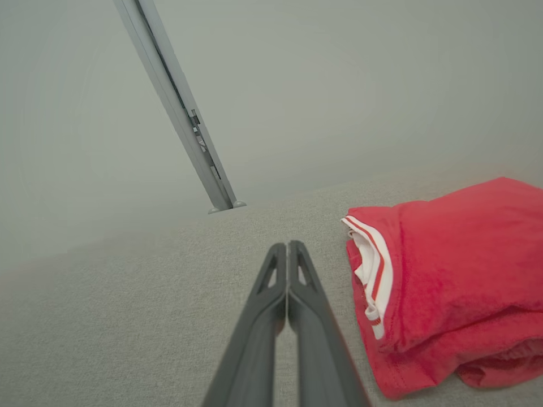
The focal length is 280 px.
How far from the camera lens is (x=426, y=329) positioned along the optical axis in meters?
0.157

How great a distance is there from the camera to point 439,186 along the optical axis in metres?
0.373

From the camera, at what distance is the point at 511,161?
658 mm

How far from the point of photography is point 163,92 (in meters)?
0.679

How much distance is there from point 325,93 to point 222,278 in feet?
1.640

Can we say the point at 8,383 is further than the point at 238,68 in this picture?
No

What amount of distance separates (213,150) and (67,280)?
0.437m

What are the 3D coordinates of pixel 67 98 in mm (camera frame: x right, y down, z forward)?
(-491, -253, 700)

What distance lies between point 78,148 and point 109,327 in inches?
24.80

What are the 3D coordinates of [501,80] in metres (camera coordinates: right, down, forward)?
(0.490, -0.264, 0.580)

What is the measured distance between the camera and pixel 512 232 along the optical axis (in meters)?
0.189

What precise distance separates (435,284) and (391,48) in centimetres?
57.3

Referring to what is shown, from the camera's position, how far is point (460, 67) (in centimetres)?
58.1

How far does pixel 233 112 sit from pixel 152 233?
35.4cm

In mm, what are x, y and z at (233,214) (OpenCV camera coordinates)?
(-64, 19, 468)

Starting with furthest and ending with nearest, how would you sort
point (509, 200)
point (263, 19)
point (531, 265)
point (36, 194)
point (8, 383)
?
point (36, 194) > point (263, 19) > point (8, 383) > point (509, 200) > point (531, 265)

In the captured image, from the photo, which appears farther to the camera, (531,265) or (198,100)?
(198,100)

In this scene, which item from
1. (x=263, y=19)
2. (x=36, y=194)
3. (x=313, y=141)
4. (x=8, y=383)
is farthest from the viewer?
(x=36, y=194)

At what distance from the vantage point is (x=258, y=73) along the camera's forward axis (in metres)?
0.642

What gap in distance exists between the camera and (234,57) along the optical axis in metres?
0.633

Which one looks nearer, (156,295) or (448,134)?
(156,295)

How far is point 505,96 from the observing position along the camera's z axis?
0.593m

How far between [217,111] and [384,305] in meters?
0.630
